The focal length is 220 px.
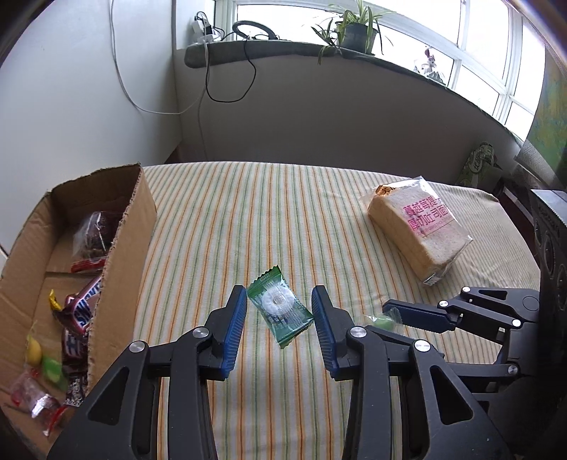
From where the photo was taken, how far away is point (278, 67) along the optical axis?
45.6 centimetres

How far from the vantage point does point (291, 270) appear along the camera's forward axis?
17.8 cm

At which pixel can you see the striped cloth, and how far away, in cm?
(266, 219), 21.4 cm

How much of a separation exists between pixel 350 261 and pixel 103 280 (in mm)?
188

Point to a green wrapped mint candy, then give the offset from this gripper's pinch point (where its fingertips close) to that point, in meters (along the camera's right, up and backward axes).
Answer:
(281, 309), offset (0.001, -0.003, 0.024)

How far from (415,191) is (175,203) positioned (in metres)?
0.267

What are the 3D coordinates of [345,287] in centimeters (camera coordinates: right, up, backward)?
(5.4, -4.3, -17.0)

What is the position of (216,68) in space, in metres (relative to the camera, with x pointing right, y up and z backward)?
(-0.171, 0.454, -0.449)

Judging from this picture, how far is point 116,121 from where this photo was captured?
28.2 cm

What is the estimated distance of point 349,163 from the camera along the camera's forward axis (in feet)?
2.194

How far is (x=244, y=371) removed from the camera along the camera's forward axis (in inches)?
4.72

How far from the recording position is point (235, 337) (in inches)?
3.33

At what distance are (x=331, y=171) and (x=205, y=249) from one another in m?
0.195

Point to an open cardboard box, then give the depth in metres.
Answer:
[117, 241], 0.111 metres

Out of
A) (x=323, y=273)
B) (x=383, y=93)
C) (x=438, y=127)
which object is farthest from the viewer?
(x=438, y=127)

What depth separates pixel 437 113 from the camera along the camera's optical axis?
0.503m

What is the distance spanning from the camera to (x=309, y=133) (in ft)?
1.966

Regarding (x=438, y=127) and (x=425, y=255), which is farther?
(x=438, y=127)

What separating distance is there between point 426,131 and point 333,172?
0.576m

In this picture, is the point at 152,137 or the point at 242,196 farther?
the point at 152,137
